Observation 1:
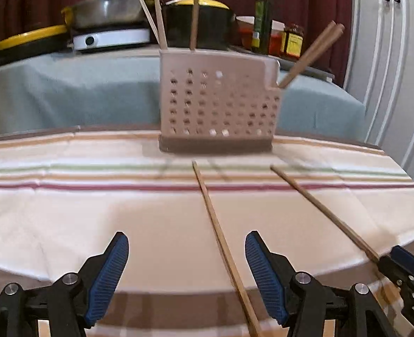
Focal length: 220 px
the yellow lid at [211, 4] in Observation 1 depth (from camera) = 19.9 inches
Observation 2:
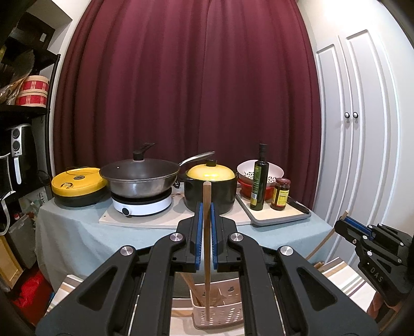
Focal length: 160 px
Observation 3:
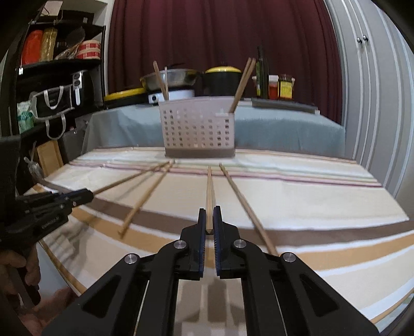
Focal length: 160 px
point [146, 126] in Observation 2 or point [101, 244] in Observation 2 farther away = point [146, 126] in Observation 2
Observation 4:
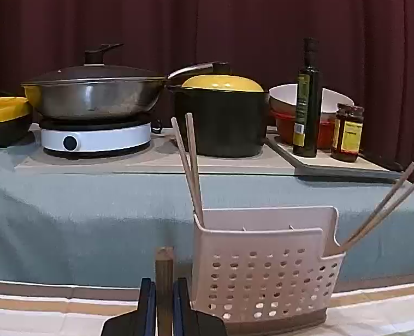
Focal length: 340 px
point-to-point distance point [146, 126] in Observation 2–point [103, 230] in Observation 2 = 25.1 inches
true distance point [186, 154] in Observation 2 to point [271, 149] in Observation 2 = 21.6 inches
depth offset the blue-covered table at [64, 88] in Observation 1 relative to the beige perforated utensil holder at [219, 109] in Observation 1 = 5.2 inches
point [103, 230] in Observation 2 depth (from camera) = 17.2 inches
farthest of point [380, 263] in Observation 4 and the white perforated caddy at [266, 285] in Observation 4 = point [380, 263] in Observation 4
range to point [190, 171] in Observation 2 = 24.5 inches
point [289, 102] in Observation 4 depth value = 32.8 inches
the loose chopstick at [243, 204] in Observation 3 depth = 8.7 inches
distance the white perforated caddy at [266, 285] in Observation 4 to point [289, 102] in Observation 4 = 22.6 inches
